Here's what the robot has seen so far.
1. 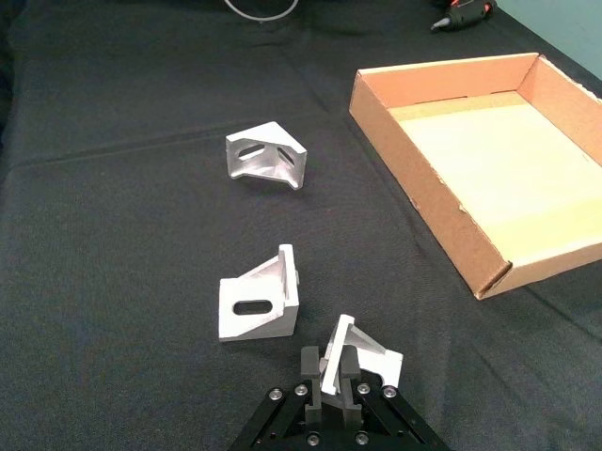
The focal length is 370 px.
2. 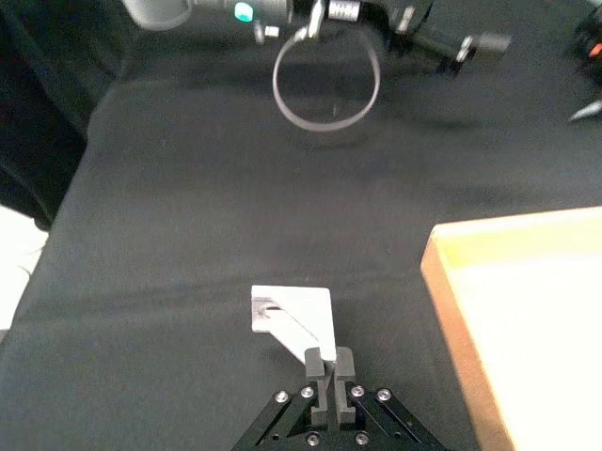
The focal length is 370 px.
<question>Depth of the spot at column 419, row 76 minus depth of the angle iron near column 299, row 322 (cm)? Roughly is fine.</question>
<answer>22 centimetres</answer>
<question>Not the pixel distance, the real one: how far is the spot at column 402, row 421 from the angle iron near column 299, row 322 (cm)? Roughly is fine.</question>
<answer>6 centimetres</answer>
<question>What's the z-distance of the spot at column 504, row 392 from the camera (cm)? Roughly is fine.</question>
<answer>20 centimetres</answer>
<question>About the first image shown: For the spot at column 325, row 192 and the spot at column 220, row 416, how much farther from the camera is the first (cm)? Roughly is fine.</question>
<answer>9 centimetres</answer>
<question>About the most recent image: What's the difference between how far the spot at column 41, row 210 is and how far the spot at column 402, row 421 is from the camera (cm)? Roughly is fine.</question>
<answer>92 centimetres</answer>
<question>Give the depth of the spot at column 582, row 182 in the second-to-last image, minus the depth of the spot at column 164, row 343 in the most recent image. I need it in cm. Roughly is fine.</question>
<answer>9 centimetres</answer>
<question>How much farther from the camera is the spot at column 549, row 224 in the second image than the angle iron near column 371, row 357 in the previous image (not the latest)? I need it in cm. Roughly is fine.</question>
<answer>4 centimetres</answer>
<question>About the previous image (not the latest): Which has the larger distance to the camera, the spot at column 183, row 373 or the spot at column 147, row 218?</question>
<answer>the spot at column 147, row 218</answer>
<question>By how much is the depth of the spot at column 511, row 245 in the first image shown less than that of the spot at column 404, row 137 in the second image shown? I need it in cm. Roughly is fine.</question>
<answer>6 centimetres</answer>
